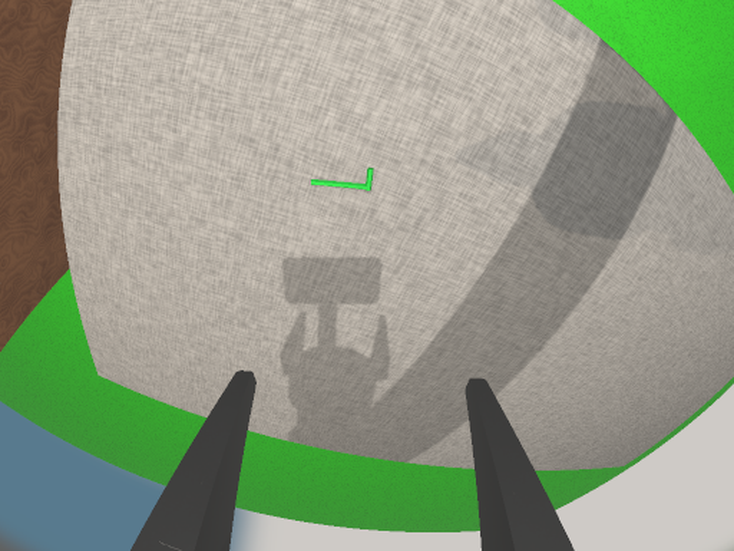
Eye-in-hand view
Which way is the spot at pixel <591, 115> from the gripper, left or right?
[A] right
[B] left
[A]
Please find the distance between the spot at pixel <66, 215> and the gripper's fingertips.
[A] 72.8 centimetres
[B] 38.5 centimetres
[B]
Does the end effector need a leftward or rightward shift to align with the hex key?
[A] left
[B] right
[A]
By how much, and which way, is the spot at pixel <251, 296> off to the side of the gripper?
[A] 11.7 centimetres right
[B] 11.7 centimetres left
[B]
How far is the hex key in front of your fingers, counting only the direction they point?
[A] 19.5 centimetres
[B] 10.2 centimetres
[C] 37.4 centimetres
[A]
